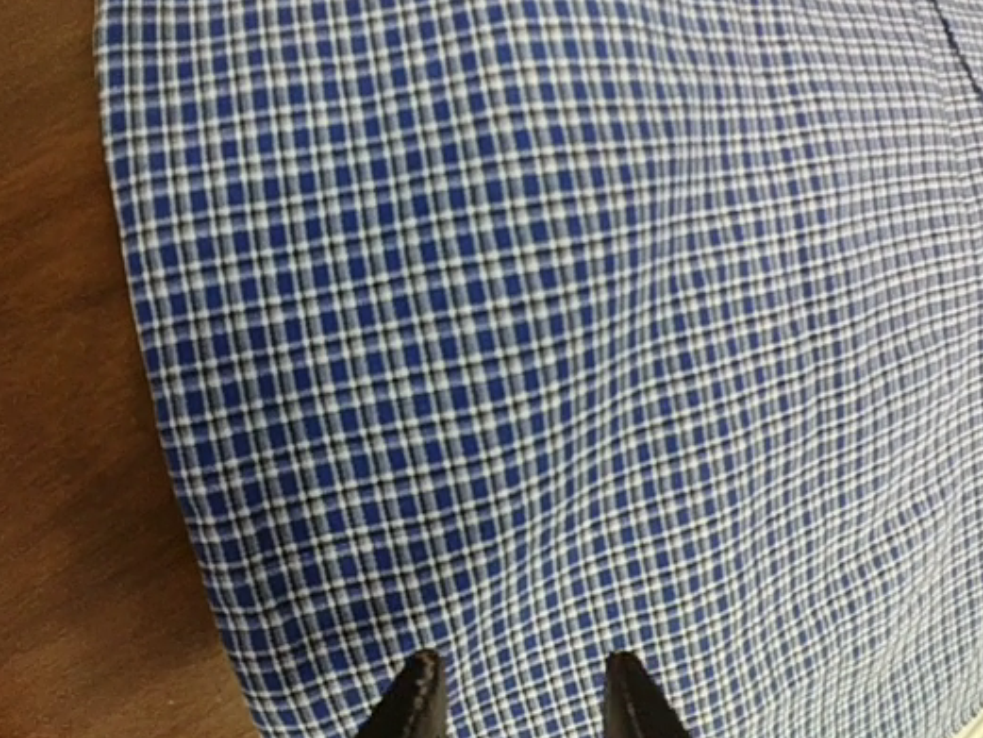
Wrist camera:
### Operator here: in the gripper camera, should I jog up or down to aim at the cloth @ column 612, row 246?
up

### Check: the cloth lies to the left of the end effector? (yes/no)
no

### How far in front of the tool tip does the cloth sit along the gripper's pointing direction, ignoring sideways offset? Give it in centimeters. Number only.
7.2

